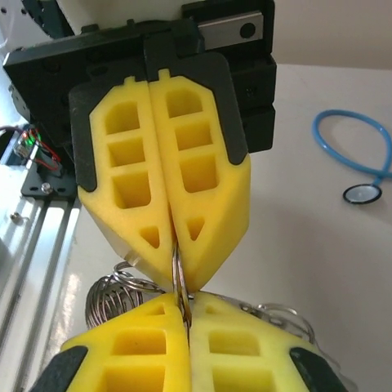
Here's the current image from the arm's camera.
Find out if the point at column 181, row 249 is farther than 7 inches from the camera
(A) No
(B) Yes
(A)
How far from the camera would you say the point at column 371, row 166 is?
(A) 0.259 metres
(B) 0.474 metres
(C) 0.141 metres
(B)
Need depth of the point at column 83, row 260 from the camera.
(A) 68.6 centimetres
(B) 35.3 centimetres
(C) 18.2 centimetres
(B)
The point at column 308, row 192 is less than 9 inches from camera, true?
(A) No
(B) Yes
(A)
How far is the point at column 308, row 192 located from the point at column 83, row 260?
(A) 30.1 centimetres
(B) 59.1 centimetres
(A)
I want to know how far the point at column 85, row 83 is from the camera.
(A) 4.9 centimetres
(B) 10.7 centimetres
(B)
